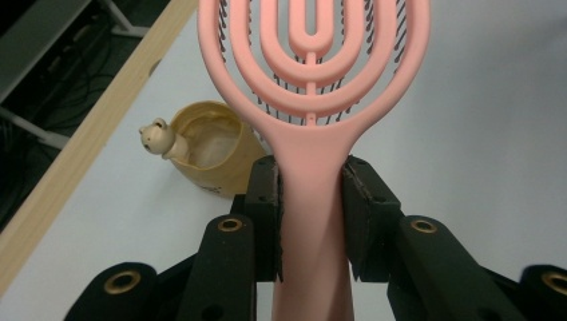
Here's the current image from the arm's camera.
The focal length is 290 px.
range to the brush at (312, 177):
8.2 centimetres.
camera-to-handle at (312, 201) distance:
8.1 centimetres.
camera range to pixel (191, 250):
28.8 centimetres.
